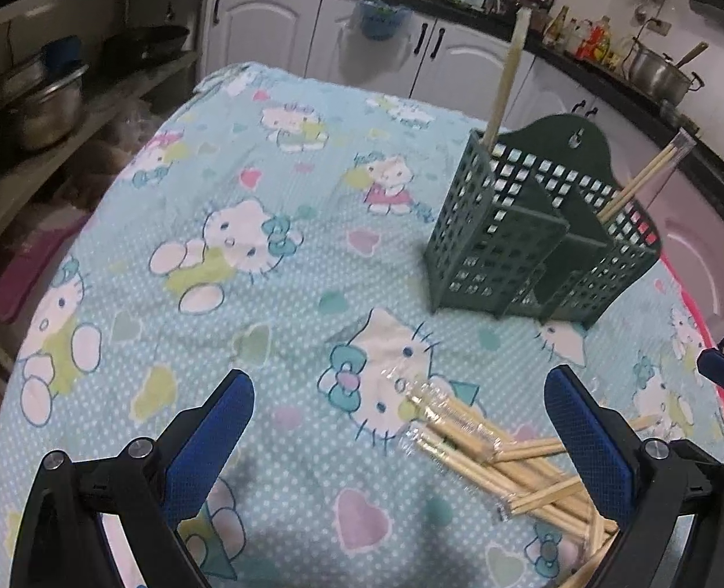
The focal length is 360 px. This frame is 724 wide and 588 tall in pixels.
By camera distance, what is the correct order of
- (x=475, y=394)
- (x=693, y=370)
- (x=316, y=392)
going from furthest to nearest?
(x=693, y=370)
(x=475, y=394)
(x=316, y=392)

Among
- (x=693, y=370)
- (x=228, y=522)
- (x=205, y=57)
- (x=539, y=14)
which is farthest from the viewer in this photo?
(x=539, y=14)

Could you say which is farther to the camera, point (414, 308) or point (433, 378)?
point (414, 308)

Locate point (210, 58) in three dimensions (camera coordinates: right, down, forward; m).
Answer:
(-0.603, -0.879, 1.058)

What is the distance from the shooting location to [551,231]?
21.0 cm

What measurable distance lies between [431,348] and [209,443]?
0.189 metres

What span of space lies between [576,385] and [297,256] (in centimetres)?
22.8

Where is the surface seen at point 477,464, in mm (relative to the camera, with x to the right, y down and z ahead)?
(70, 107, 196)

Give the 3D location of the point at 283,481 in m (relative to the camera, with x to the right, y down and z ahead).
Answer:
(-0.045, 0.102, 0.174)

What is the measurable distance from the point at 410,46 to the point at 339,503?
1.344 m

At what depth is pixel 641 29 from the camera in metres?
0.923

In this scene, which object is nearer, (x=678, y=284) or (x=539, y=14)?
(x=678, y=284)

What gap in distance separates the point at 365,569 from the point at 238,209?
11.36 inches

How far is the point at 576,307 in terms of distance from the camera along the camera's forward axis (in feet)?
0.924

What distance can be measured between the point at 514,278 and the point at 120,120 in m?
1.031

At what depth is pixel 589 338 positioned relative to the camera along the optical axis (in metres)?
0.289

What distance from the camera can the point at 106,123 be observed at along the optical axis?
0.701m

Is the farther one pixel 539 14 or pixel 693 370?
pixel 539 14

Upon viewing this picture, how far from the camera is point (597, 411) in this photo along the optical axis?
0.248ft

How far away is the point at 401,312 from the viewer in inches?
10.45

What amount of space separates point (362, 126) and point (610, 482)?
1.578 ft

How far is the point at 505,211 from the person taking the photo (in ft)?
0.663

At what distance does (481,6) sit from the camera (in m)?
1.250
